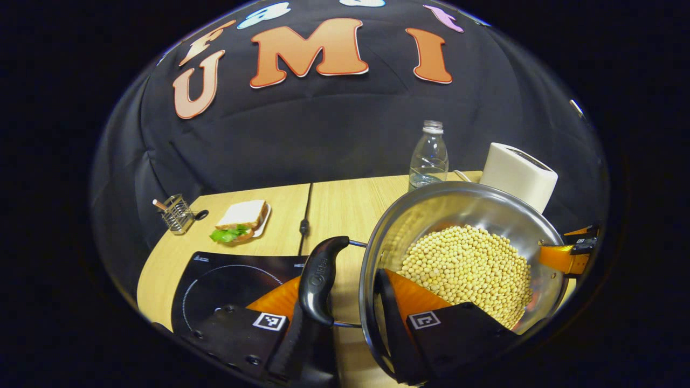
(1) From where this photo was taken, how far away is the wooden table at pixel (351, 199)? (Unit: m)
Solution: Approximately 0.416 m.
(2) The sandwich plate at pixel (240, 219) to the wooden table at pixel (351, 199), how far? (Unit: m)
Solution: Approximately 0.261 m.
(3) Is it the surface at (419, 242) or the sandwich plate at pixel (240, 219) that's farther from the camera?
Solution: The sandwich plate at pixel (240, 219).
(4) Which would the camera see as farther away: the steel pot at pixel (430, 212) or the surface at (334, 233)?
Solution: The surface at (334, 233).
(5) the surface at (325, 156) further than 0.78 m from cam
Yes or no?
Solution: No.
